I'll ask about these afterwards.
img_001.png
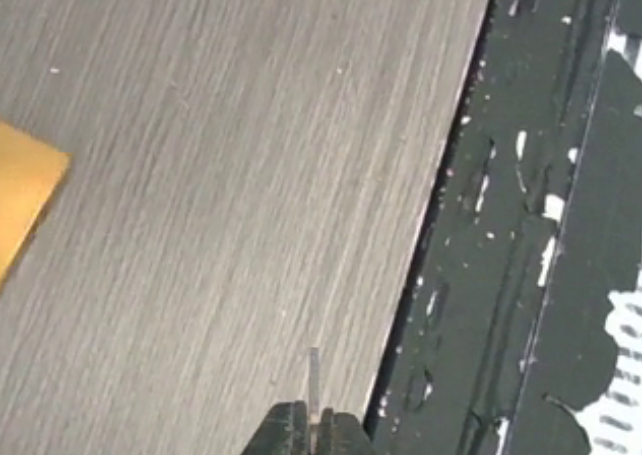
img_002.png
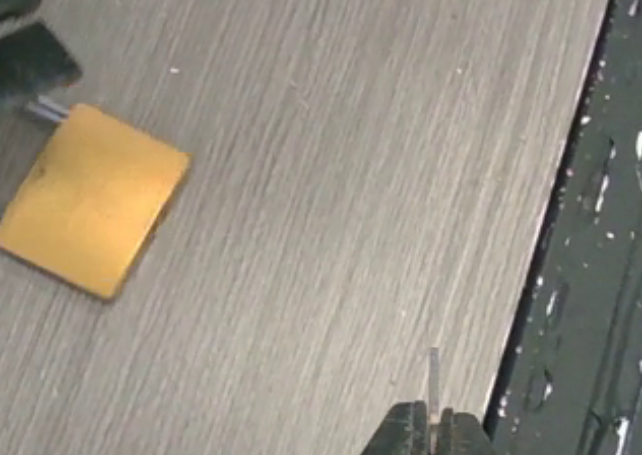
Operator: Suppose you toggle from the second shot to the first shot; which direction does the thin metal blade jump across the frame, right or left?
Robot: Left.
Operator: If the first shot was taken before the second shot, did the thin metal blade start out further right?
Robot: No.
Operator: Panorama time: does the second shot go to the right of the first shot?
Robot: No.
